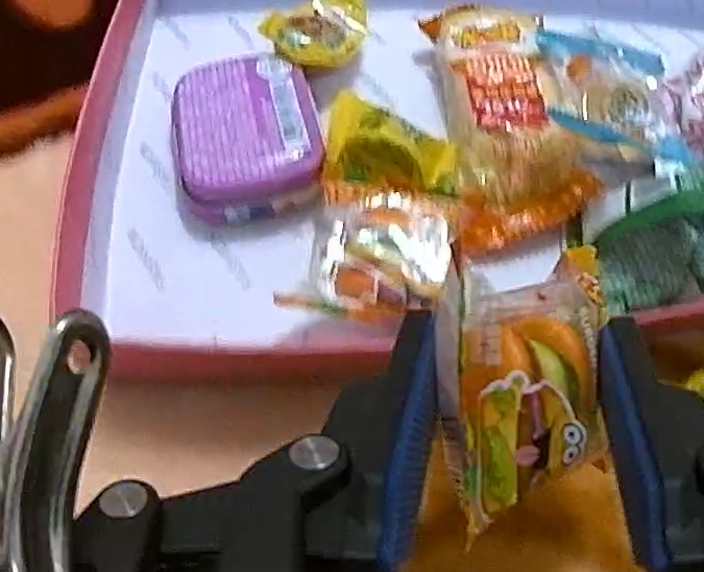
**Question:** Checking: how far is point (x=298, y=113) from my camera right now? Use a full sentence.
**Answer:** The camera sees point (x=298, y=113) at a depth of 20.0 centimeters.

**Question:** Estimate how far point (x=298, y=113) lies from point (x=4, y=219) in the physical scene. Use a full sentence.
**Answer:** Point (x=4, y=219) and point (x=298, y=113) sit about 11.3 centimeters from each other.

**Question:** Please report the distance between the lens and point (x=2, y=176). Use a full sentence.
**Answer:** Point (x=2, y=176) appears at a camera distance of 21.1 centimeters.

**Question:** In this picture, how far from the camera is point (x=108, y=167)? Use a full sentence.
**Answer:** In this image, the depth of point (x=108, y=167) is roughly 19.8 centimeters.

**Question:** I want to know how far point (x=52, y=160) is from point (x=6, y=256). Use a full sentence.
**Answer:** Point (x=52, y=160) and point (x=6, y=256) sit about 4.1 centimeters from each other.

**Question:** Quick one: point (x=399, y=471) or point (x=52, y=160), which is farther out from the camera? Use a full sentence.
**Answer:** In terms of distance to the camera, between point (x=52, y=160) and point (x=399, y=471) the larger belongs to point (x=52, y=160).

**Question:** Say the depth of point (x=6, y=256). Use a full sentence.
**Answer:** The camera sees point (x=6, y=256) at a depth of 19.5 centimeters.

